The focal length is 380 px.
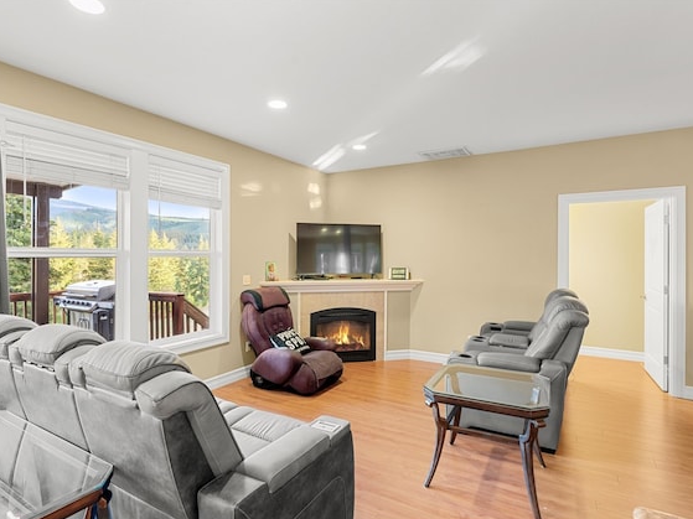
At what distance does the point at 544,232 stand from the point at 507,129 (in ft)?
4.70

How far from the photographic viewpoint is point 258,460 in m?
1.37

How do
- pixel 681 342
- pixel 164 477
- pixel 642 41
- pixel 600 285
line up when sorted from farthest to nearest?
1. pixel 600 285
2. pixel 681 342
3. pixel 642 41
4. pixel 164 477

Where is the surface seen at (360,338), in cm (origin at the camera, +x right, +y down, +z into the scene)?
(19, 114, 554)

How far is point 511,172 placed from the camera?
16.4ft

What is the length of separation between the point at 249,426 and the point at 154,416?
101 cm

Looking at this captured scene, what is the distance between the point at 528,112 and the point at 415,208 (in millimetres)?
2156

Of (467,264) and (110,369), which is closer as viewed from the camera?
(110,369)

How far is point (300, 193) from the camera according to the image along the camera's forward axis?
222 inches

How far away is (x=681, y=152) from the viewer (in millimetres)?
4168

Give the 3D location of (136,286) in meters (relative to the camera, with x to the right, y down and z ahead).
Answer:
(-1.95, 0.25, 3.49)

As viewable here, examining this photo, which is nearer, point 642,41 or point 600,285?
point 642,41

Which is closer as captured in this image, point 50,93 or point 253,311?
point 50,93

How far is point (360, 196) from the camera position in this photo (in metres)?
5.99

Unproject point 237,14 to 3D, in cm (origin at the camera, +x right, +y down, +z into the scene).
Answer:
(-61, -137, 212)

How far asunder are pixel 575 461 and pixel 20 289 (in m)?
4.29

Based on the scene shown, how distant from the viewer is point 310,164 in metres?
5.59

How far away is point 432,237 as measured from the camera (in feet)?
18.0

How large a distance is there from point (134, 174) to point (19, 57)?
1137 millimetres

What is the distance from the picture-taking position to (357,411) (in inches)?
140

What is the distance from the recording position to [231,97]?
127 inches

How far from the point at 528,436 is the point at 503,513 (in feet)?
1.46

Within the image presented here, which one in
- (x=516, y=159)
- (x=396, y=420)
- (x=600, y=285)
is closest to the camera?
(x=396, y=420)
